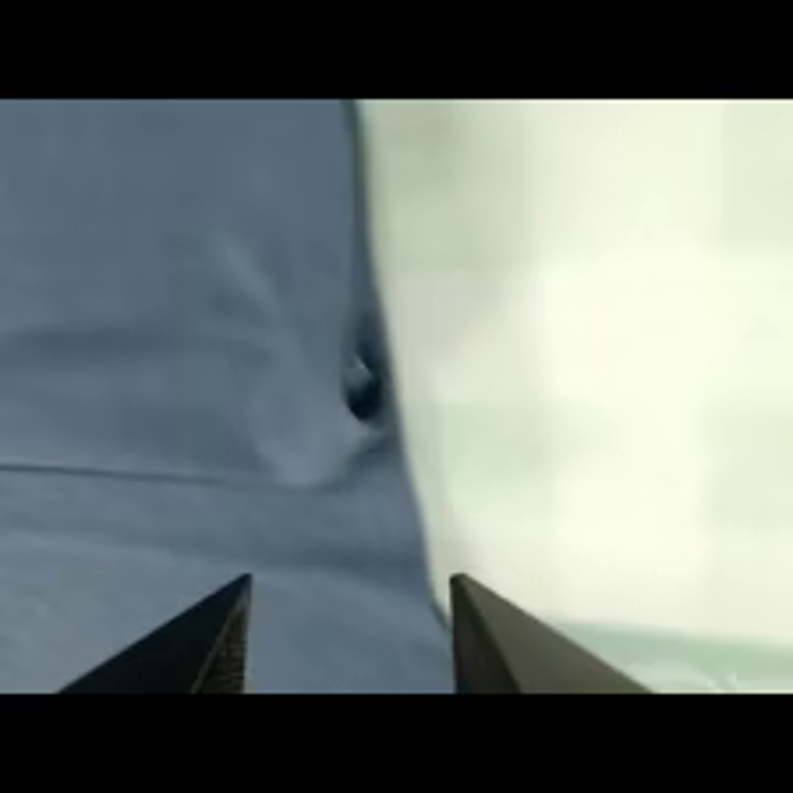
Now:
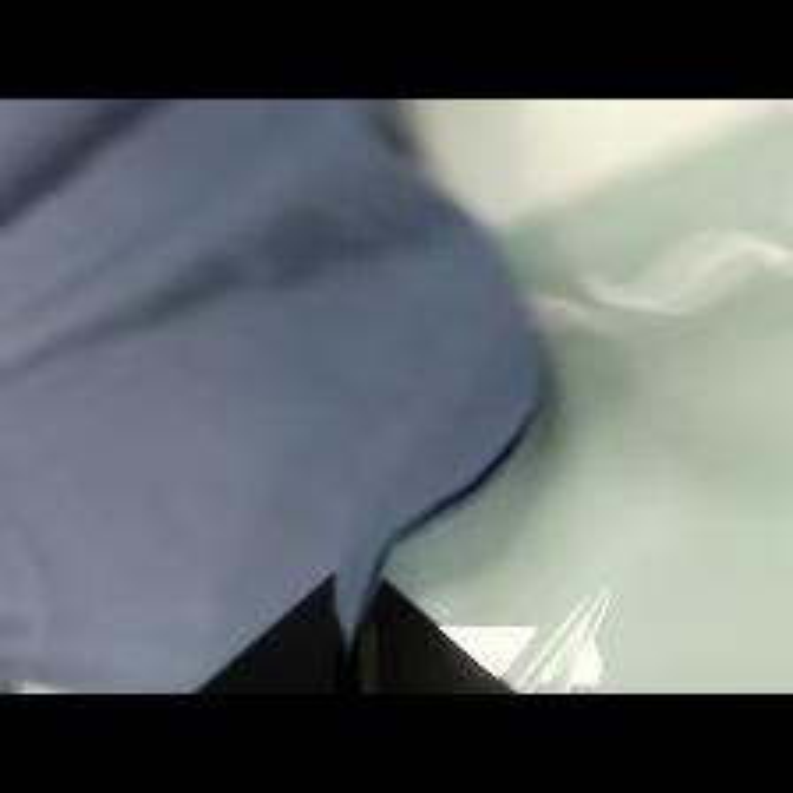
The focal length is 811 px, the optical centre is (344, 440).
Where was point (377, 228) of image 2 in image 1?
[375, 558]
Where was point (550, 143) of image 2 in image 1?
[497, 570]
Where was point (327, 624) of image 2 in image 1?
on the gripper
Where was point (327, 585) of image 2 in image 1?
on the gripper
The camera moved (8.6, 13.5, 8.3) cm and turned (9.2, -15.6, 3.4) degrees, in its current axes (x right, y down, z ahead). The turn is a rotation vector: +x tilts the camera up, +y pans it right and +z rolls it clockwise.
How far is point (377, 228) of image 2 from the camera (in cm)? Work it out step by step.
Same point in image 1: (375, 558)
Lens distortion: small
Without the rotation = (375, 558) rotated by (-9.2, 15.6, -3.4) degrees = (622, 697)
Parallax in y = 697 - 228 = 469 px
Pixels from centre = 697 - 440 = 257 px
Depth = (focal length * move down - pixels from centre * move ahead) / parallax = (811 * 13.5 - 257 * 8.3) / 469 = (10948.5 - 2133.1) / 469 = 8815.4 / 469 = 18.8 cm
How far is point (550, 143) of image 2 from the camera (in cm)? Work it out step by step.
Same point in image 1: (497, 570)
Lens distortion: small
Without the rotation = (497, 570) rotated by (-9.2, 15.6, -3.4) degrees = (770, 711)
Parallax in y = 711 - 143 = 568 px
Pixels from centre = 711 - 440 = 271 px
Depth = (focal length * move down - pixels from centre * move ahead) / parallax = (811 * 13.5 - 271 * 8.3) / 568 = (10948.5 - 2249.3) / 568 = 8699.2 / 568 = 15.3 cm
